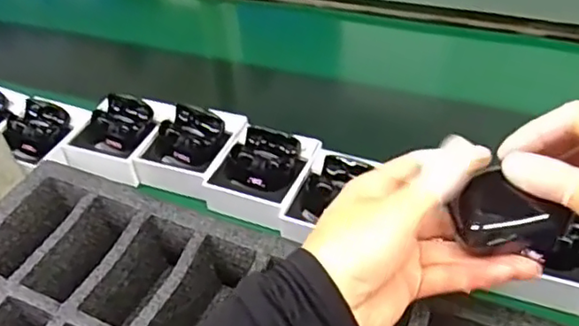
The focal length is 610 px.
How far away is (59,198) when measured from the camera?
0.48 m

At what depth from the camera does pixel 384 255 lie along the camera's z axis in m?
0.28

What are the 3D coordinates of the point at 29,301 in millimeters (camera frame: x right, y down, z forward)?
(-176, 95, 399)

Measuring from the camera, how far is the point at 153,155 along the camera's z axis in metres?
0.59

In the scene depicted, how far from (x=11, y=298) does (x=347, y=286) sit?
0.812ft

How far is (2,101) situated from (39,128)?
76 millimetres

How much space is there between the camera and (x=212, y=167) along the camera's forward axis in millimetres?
556

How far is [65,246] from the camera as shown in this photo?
43.3 cm

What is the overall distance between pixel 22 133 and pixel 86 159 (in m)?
0.07

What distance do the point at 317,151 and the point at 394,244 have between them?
280 millimetres

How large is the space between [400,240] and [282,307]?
6.6cm

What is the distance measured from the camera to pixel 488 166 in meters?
0.33

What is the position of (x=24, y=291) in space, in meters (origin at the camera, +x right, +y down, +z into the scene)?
(-0.181, 0.089, 0.402)

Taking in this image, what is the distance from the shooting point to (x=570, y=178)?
0.972 ft

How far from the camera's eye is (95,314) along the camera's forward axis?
399 mm

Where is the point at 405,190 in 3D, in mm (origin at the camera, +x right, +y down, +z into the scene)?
(58, 15, 305)

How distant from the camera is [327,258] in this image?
0.28 meters
